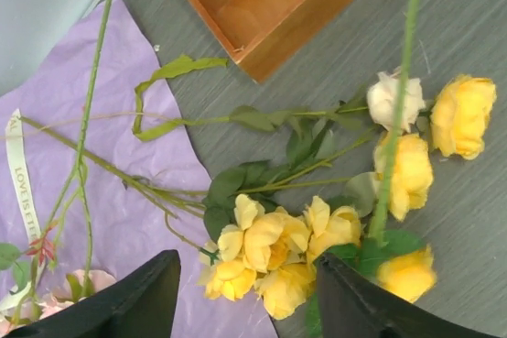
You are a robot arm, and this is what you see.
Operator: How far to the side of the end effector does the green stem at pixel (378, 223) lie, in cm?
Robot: 9.3 cm right
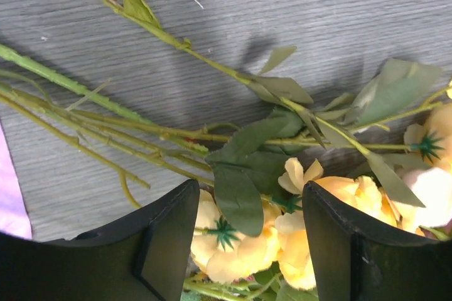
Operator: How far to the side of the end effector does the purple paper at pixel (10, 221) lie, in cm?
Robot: 13.3 cm left
